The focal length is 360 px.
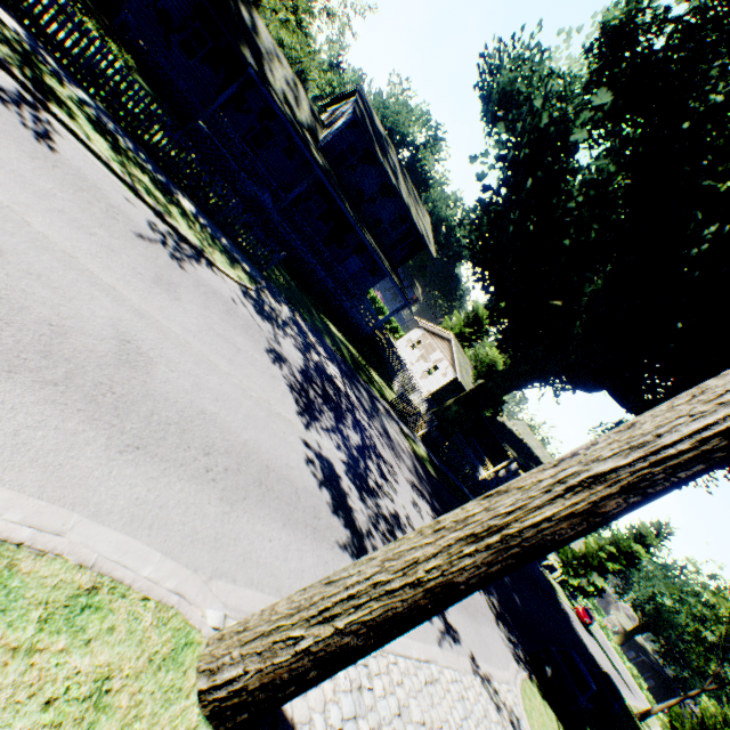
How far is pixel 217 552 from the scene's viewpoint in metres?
4.91

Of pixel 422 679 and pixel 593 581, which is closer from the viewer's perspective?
pixel 422 679

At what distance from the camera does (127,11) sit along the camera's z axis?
17656 mm

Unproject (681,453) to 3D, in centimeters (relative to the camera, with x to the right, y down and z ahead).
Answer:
(252, 70, 291)

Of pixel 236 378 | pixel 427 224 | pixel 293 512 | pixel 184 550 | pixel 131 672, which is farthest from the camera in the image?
pixel 427 224

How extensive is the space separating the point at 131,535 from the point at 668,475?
5.26 metres

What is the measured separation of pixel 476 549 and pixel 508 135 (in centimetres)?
1727

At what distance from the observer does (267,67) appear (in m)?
20.8

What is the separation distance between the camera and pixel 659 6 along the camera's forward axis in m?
15.0

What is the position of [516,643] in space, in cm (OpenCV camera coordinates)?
(611, 1127, 1475)

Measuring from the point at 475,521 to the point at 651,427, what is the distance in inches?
65.9

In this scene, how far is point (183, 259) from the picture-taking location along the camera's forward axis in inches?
372

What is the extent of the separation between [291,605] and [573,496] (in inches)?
113

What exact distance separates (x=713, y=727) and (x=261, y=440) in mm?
66318

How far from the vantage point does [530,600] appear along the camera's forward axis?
2359 cm

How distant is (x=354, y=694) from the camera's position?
548 centimetres

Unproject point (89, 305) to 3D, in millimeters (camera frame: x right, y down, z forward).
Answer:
(-4242, -922, 5621)

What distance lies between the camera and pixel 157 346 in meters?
6.45

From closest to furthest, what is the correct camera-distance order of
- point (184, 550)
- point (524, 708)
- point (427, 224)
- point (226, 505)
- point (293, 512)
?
1. point (184, 550)
2. point (226, 505)
3. point (293, 512)
4. point (524, 708)
5. point (427, 224)

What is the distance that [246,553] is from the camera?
5.34 m

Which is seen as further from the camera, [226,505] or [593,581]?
[593,581]

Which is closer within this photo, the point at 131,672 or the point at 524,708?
the point at 131,672

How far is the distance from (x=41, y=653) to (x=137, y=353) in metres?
4.08
